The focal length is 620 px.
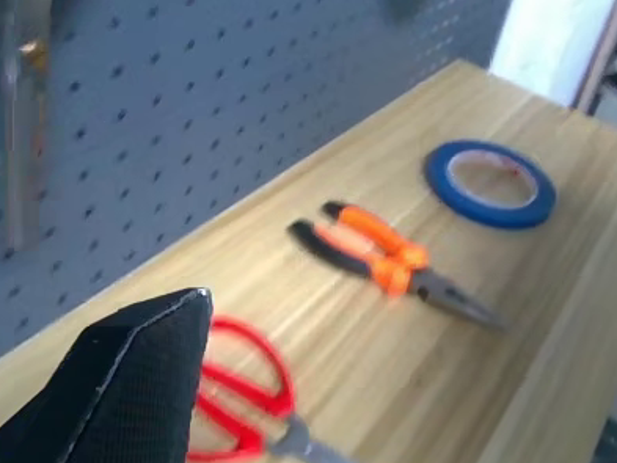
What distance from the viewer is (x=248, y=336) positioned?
37.0 centimetres

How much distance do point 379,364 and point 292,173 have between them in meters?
0.189

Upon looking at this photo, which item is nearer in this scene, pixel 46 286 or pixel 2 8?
pixel 2 8

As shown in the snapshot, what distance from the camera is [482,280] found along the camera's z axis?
1.431ft

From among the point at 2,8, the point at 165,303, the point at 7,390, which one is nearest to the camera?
the point at 165,303

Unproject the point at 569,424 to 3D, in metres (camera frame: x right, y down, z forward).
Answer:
(0.156, 0.116, 0.354)

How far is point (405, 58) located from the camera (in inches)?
23.13

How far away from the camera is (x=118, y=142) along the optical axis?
0.338 meters

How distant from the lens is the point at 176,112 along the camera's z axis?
0.363m

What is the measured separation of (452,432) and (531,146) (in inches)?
13.42

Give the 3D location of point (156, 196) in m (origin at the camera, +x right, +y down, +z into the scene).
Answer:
(-0.092, -0.020, 0.387)

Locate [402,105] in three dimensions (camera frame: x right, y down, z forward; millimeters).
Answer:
(92, -122, 603)

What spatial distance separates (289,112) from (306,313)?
15.7 centimetres

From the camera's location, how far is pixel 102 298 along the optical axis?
38.3cm

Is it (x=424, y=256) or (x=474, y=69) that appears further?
(x=474, y=69)

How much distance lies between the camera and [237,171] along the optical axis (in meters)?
0.447

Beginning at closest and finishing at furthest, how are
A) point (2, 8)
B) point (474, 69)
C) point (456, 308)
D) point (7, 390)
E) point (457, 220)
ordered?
point (2, 8)
point (7, 390)
point (456, 308)
point (457, 220)
point (474, 69)

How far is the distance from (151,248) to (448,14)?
1.288 feet

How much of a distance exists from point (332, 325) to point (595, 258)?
0.758 ft

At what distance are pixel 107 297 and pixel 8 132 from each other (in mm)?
137

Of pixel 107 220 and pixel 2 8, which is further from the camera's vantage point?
pixel 107 220

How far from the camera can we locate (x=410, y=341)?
0.387 m

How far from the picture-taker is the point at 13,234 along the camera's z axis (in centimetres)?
30.9
